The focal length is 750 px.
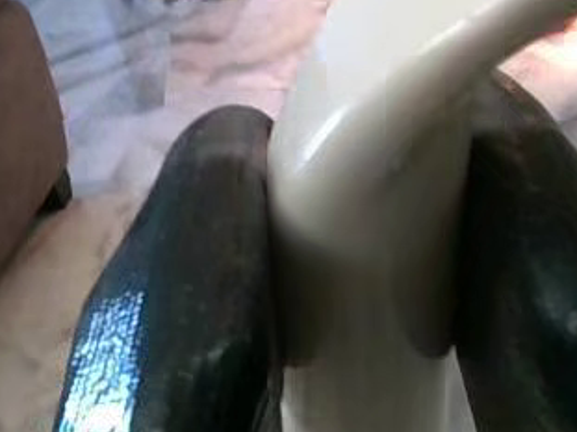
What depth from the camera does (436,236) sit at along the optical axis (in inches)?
2.75

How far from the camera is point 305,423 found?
0.09 meters

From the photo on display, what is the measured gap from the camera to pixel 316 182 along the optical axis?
67 mm

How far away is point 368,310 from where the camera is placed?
0.248 feet

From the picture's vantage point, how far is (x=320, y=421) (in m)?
0.09

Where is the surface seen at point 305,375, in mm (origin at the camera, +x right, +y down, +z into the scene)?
(2, 17, 85)

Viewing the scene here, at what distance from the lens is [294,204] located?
70 millimetres

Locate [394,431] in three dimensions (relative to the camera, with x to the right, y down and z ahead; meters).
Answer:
(0.013, 0.026, 0.094)

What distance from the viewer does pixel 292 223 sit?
71 millimetres

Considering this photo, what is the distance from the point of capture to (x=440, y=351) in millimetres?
88

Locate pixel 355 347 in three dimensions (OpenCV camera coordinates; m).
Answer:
(0.007, 0.014, 0.081)

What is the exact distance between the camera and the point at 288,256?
0.07 meters
